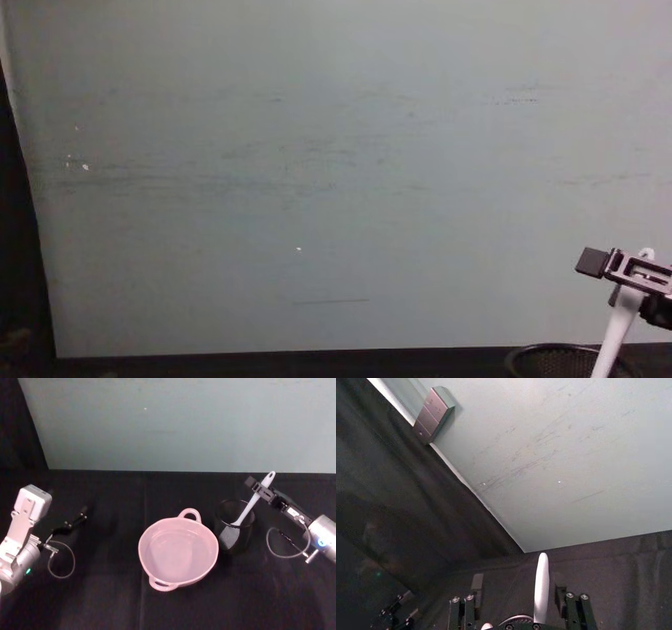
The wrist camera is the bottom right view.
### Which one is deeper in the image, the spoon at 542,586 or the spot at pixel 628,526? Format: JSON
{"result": "spot at pixel 628,526"}

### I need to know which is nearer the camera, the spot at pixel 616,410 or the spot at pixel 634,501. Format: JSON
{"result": "spot at pixel 616,410"}

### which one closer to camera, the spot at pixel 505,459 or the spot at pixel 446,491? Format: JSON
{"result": "spot at pixel 505,459"}

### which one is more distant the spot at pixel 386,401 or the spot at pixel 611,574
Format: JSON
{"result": "spot at pixel 386,401"}

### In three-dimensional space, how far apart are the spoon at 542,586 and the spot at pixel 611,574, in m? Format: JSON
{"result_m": 0.216}

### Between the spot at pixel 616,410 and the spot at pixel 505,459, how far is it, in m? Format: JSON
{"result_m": 0.396}

